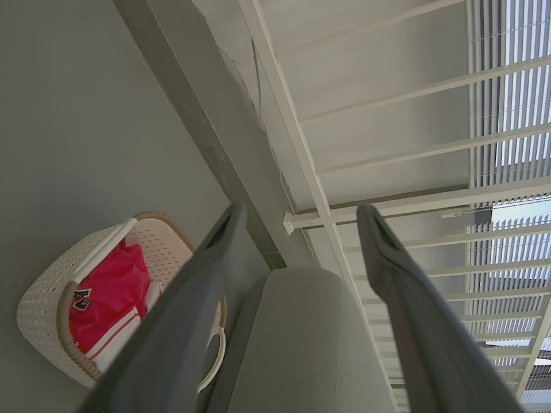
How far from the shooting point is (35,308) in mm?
346

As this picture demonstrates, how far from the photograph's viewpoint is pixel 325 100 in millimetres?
1022

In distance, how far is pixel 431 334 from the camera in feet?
0.188

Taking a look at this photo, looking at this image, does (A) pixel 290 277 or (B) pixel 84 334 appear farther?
(A) pixel 290 277

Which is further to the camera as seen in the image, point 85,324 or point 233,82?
point 233,82

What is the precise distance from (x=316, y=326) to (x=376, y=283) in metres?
0.641

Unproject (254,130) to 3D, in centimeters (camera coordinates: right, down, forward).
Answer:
(-7.4, -27.0, 99.1)

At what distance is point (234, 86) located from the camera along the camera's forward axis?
2.957 ft

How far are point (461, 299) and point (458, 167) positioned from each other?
0.611 m

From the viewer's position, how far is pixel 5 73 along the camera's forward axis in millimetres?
401

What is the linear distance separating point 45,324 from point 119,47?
21.81 inches

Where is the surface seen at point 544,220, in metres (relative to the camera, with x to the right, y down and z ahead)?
(0.990, 0.054, 0.947)

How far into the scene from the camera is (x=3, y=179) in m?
0.389

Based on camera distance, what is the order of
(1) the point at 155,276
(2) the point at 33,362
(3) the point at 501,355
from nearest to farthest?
(2) the point at 33,362
(1) the point at 155,276
(3) the point at 501,355

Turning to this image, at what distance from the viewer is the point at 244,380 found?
61.7 centimetres

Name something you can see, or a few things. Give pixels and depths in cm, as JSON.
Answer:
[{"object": "basket", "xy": [42, 300], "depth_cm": 34.1}]

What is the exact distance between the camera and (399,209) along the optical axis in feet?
3.181

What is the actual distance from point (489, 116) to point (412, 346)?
0.980 meters
